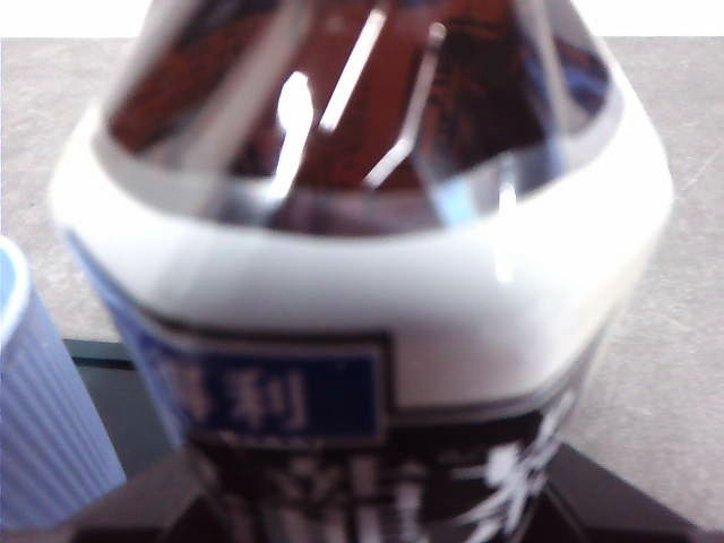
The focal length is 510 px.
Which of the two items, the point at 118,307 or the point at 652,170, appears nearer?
the point at 118,307

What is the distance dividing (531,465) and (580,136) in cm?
21.9

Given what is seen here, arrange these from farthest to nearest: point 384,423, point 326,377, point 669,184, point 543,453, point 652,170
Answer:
point 669,184, point 652,170, point 326,377, point 384,423, point 543,453

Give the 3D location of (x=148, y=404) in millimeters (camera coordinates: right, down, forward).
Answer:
(-97, 59, 223)

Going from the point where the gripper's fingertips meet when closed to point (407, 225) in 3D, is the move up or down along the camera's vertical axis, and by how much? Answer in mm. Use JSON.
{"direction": "up", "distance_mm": 46}

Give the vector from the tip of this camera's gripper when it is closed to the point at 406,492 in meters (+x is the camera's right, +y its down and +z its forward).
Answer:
(0.006, 0.015, -0.022)

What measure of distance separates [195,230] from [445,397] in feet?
0.38

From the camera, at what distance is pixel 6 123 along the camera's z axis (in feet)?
1.41

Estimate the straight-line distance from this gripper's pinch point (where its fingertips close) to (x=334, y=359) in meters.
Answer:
0.01

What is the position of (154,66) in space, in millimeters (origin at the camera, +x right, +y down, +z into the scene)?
(-113, -107, 268)

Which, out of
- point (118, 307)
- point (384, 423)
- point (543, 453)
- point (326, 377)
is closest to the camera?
point (543, 453)

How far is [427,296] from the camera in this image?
0.16m

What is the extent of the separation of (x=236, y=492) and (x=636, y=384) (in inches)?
7.71

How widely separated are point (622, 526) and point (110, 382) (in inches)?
8.93

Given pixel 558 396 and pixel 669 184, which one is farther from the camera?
pixel 669 184

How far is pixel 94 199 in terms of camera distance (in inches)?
9.39

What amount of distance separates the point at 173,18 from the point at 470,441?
268mm

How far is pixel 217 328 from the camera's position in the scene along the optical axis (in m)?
0.15

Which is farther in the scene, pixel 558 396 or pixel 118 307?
pixel 118 307

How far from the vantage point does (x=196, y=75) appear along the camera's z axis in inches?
9.84

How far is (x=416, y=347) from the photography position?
0.477 ft

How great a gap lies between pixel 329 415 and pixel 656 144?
12.92 inches

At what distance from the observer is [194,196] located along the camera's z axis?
8.11 inches

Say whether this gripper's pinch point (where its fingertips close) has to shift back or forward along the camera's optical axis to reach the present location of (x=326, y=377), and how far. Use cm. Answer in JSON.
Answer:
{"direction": "forward", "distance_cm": 2.5}

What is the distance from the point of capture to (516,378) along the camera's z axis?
0.16 meters

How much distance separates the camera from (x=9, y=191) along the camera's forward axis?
35.3cm

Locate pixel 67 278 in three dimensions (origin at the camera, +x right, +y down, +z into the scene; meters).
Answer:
(-0.170, 0.005, 0.287)
